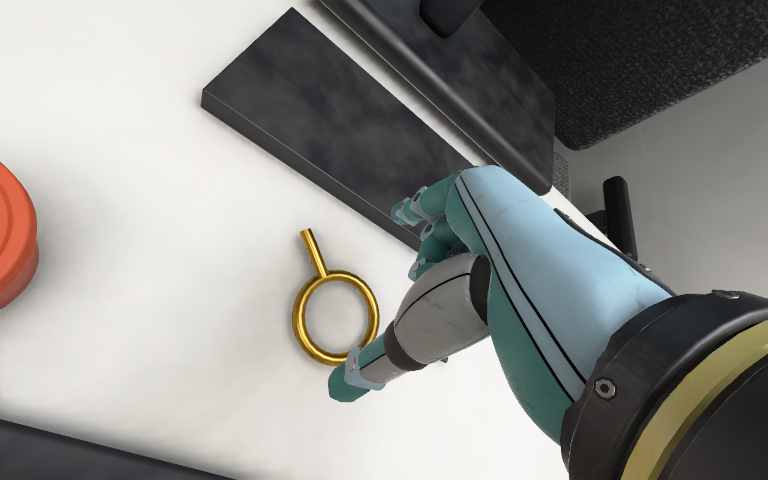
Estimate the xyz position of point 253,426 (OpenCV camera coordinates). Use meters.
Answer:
(-0.086, 0.123, 0.204)

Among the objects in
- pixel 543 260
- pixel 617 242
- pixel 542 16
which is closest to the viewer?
pixel 543 260

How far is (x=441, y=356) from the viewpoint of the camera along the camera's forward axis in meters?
0.112

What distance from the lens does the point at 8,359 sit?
15.6cm

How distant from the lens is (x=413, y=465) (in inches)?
10.09

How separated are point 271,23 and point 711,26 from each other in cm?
103.4

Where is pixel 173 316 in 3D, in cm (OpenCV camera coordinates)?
(-13.5, 4.9, 19.8)

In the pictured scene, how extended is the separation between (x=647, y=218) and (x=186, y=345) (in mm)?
1252

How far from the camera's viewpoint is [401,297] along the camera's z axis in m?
0.301

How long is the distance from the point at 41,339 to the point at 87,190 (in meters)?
0.089

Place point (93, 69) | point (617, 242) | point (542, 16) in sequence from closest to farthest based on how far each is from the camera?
point (93, 69), point (542, 16), point (617, 242)

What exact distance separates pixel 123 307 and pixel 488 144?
41.7cm

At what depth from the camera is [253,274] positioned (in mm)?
232

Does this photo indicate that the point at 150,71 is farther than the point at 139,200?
Yes

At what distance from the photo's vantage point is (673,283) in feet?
2.743

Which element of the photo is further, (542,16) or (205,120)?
(542,16)

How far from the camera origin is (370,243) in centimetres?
30.0

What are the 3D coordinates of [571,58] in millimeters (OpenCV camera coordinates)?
(532, -515, 877)

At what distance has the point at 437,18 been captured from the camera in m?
0.380

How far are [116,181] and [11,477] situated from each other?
15.9 centimetres

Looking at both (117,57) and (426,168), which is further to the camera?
(426,168)

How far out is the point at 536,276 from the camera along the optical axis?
78 mm

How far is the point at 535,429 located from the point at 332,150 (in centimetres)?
37.2
